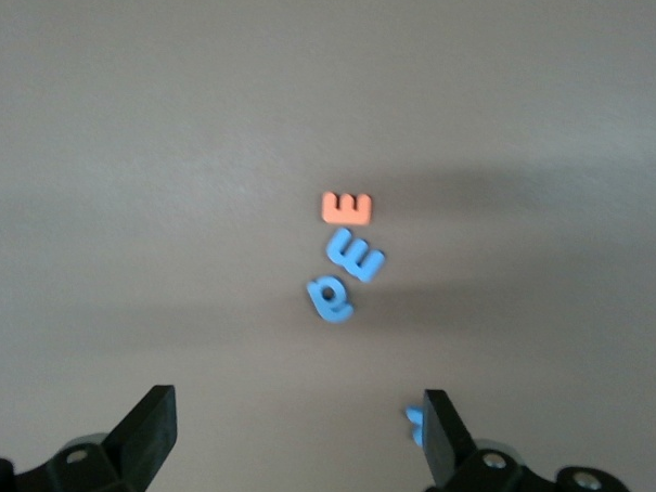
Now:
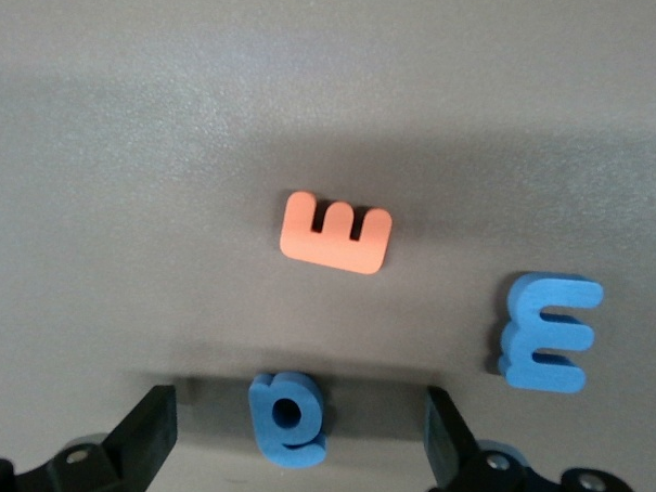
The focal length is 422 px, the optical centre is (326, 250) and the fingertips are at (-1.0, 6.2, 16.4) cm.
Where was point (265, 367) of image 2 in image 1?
[313, 276]
